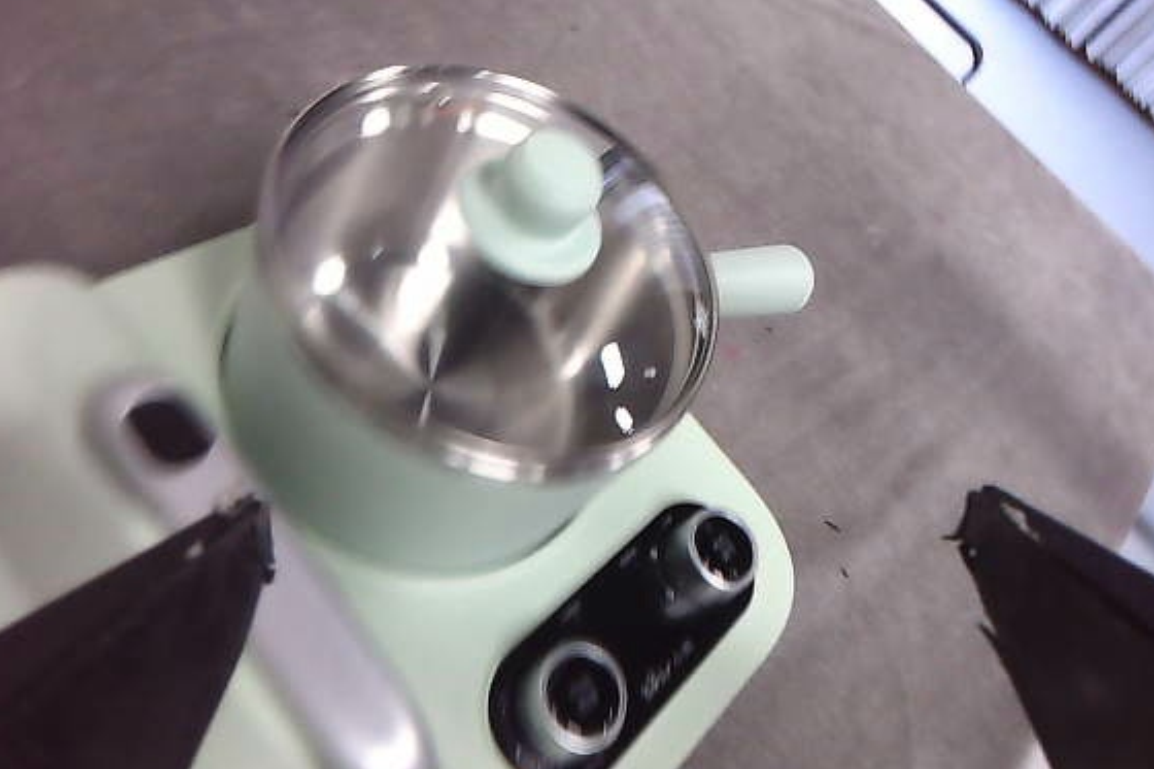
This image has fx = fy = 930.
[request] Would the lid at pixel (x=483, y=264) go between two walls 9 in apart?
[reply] yes
